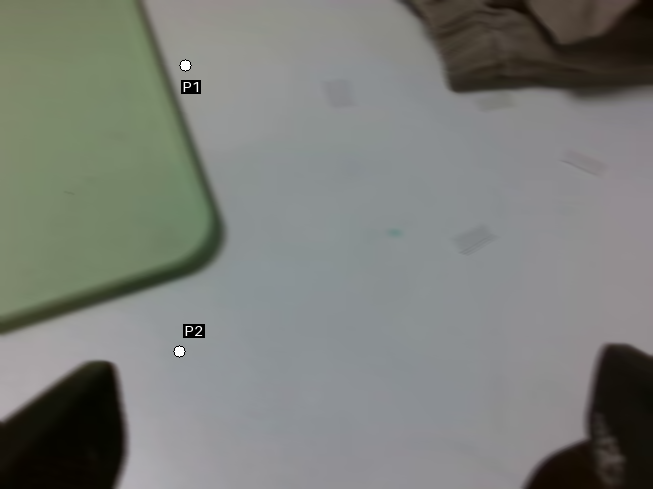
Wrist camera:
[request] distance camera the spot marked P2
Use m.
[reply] About 0.365 m.
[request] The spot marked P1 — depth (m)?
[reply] About 0.493 m.
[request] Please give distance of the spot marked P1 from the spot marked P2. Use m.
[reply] About 0.242 m.
